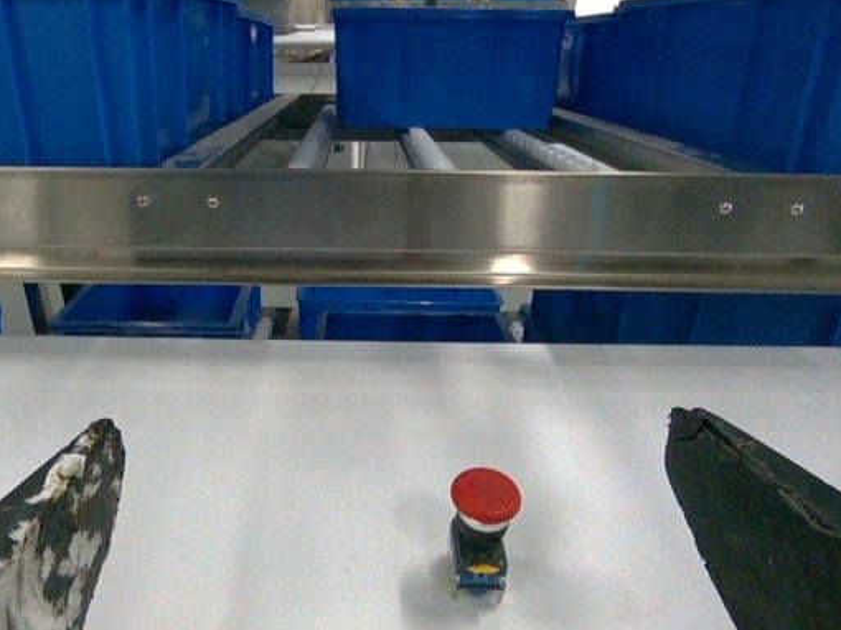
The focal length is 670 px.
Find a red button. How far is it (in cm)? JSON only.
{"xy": [487, 497], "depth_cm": 36.3}
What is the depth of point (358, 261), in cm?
55.9
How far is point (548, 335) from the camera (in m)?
1.06
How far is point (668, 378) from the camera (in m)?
0.58
